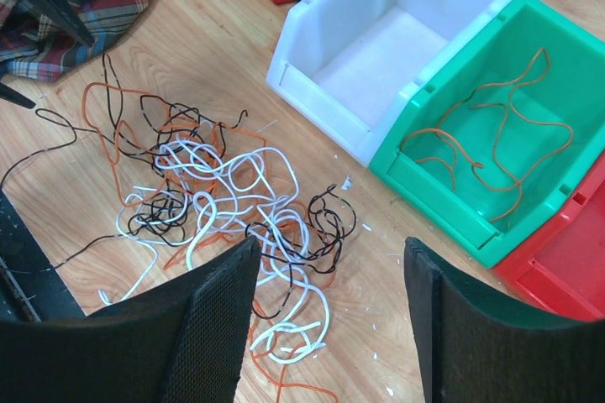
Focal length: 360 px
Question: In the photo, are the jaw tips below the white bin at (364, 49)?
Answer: yes

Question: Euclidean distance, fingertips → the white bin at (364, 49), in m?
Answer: 0.27 m

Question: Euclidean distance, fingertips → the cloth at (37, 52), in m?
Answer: 0.39 m

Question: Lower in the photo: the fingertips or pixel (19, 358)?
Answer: pixel (19, 358)

